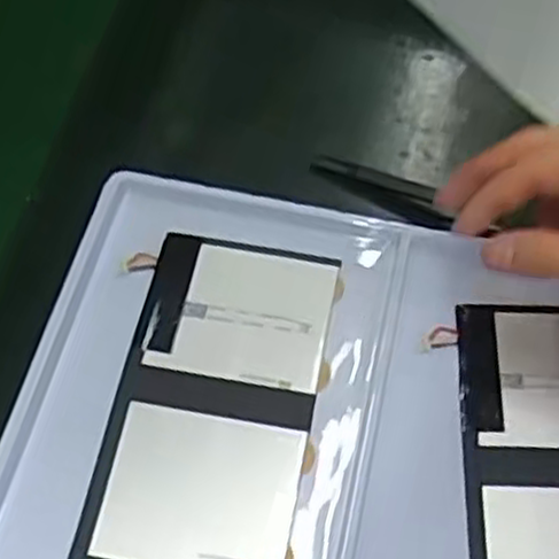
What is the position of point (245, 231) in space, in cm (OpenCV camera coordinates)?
(-1.8, -2.5, 46.2)

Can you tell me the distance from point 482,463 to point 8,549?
21.1 centimetres

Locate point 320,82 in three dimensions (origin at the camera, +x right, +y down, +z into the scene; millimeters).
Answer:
(26, -123, 563)

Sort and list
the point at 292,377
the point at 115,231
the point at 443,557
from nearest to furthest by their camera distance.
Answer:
the point at 443,557
the point at 292,377
the point at 115,231

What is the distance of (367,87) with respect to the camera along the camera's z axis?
55.0cm

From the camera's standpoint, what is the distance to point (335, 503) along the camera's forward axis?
386 millimetres

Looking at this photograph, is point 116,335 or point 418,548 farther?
point 116,335

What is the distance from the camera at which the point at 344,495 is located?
0.389 metres

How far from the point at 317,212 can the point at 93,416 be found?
0.153 m

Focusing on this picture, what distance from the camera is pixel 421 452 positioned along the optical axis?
399mm

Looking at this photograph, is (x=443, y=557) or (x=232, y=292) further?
(x=232, y=292)

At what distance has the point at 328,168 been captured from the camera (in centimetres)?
50.3

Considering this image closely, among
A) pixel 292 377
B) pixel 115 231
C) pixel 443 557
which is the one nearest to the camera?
pixel 443 557

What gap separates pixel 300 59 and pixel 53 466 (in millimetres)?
295

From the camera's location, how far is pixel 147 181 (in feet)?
1.545

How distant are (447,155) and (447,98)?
4.0cm

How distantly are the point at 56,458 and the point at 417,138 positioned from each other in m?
0.268

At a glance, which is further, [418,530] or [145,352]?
[145,352]

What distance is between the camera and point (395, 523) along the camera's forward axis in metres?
0.384

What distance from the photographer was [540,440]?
401mm

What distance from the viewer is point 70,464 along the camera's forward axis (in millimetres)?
394

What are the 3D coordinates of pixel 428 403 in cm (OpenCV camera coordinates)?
(7.1, 5.9, 41.3)
